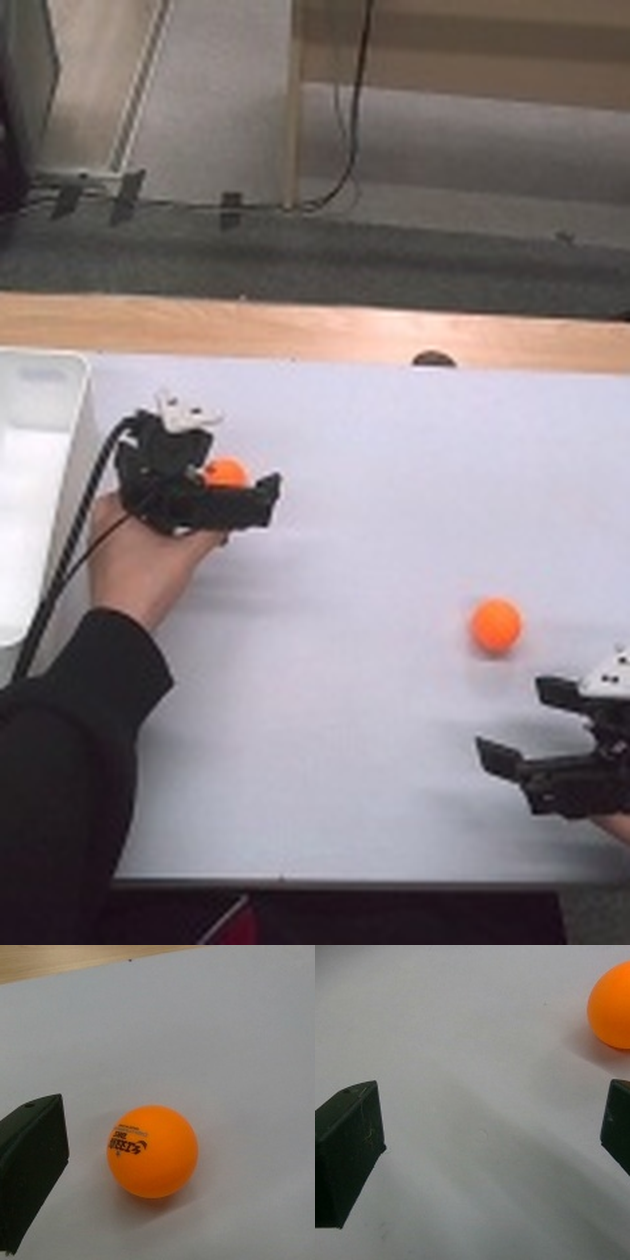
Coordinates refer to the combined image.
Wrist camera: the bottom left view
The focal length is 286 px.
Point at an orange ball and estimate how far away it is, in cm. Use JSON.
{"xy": [152, 1150], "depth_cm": 10.9}
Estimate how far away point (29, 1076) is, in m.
0.167
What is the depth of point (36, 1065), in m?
0.172
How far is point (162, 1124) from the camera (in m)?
0.115
